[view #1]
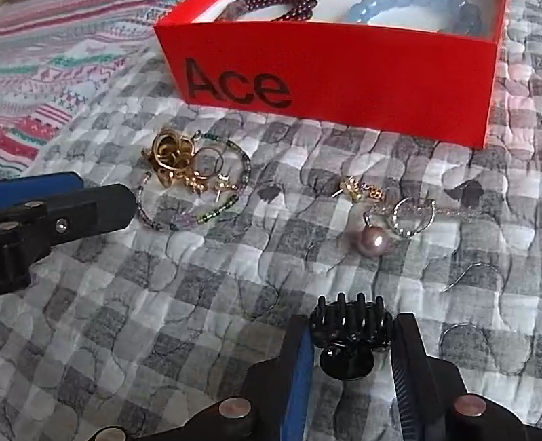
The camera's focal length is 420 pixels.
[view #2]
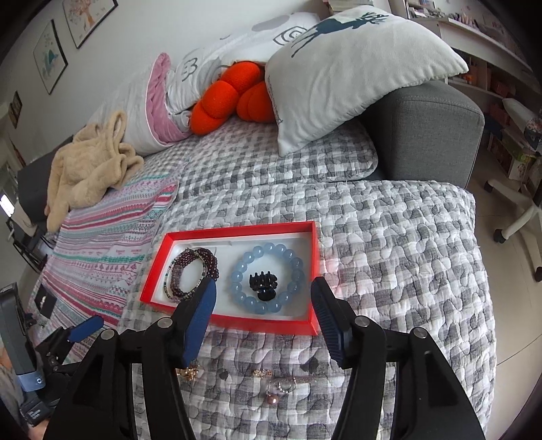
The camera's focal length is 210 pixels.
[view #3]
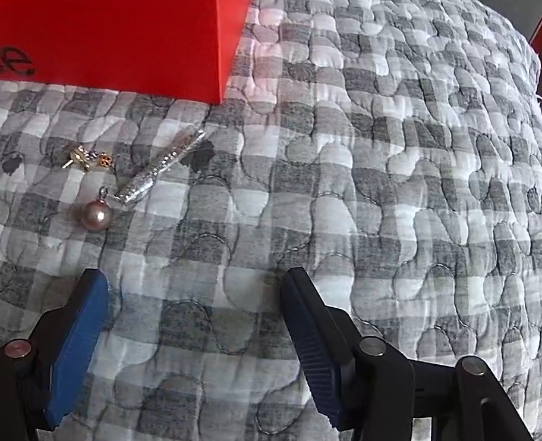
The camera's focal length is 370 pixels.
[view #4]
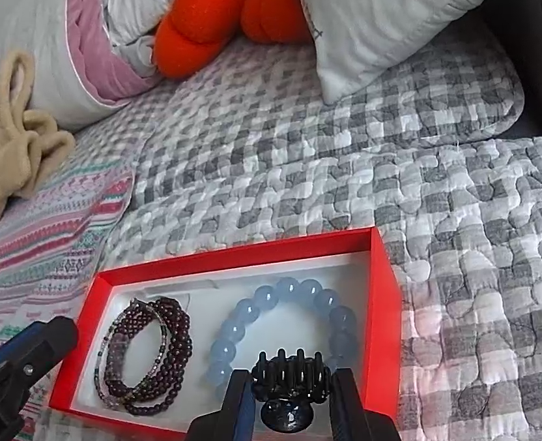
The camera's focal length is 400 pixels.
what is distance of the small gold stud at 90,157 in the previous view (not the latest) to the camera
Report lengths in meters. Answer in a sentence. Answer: It's roughly 0.139 metres from the lens.
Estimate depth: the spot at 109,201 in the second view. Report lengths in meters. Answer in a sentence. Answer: It's about 0.616 metres away.
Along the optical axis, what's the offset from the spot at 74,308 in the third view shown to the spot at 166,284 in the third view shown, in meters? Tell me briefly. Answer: Around 0.034 metres deeper.
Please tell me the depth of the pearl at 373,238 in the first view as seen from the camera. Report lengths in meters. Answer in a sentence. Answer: I'd estimate 0.152 metres.
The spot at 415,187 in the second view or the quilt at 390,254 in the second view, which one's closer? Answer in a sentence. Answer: The quilt at 390,254 in the second view is the nearer one.
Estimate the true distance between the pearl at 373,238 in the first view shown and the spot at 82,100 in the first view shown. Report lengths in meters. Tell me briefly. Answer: Roughly 0.364 metres.
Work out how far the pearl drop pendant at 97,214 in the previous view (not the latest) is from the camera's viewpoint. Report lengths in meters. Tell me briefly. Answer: Approximately 0.123 metres.
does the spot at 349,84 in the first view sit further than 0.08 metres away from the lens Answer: yes
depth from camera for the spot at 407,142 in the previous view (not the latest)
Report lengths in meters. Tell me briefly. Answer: 0.165 metres or so.
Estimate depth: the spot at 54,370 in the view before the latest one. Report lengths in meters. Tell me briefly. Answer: Roughly 0.066 metres from the viewpoint.
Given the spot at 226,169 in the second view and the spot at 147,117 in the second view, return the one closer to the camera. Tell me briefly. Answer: Should be the spot at 226,169 in the second view.
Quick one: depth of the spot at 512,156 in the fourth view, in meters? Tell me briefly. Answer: Somewhere near 0.234 metres.
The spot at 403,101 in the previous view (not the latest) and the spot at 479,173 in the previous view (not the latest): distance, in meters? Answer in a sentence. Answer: My estimate is 0.054 metres.
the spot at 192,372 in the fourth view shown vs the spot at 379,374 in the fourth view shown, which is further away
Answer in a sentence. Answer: That would be the spot at 192,372 in the fourth view shown.
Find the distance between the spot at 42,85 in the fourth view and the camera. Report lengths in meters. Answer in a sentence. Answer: The depth is 0.781 metres.
